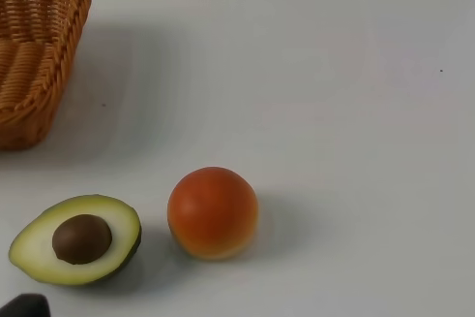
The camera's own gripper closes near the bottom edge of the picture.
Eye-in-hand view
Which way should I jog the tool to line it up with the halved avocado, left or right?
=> left
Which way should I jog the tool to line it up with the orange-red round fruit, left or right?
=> left
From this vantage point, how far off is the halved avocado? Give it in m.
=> approx. 0.392 meters
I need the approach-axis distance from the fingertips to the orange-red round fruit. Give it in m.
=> approx. 0.256 meters
